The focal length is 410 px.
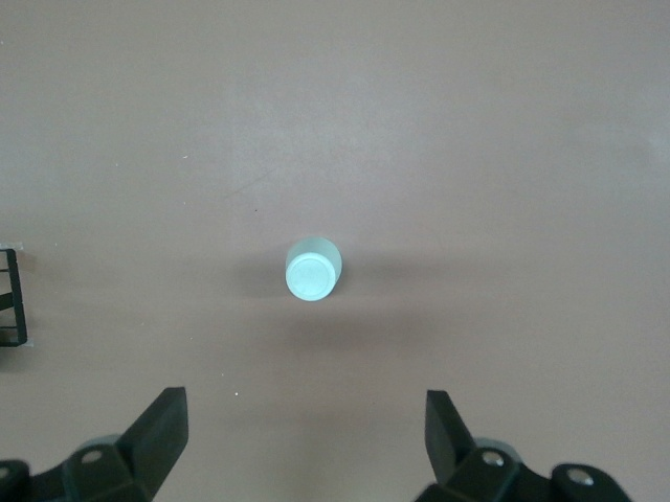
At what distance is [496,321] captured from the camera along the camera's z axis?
1.811ft

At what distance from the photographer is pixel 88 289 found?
541 mm

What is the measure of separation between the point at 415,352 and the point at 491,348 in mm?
106

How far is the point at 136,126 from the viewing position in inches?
20.11

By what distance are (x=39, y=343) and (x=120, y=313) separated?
4.85 inches

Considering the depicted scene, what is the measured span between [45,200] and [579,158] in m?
0.697

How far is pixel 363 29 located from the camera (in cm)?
49.7

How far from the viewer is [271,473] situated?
58.1 centimetres

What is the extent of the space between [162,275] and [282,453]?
0.991ft

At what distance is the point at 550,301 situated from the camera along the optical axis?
549mm

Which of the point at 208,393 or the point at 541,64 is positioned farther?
the point at 208,393

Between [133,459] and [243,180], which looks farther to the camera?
[243,180]

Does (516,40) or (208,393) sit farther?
(208,393)

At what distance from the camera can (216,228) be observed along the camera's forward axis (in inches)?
20.90

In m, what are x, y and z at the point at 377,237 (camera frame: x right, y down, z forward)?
(0.052, -0.019, 0.534)

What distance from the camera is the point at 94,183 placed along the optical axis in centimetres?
52.1

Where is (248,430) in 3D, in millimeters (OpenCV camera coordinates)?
(-126, 252, 572)
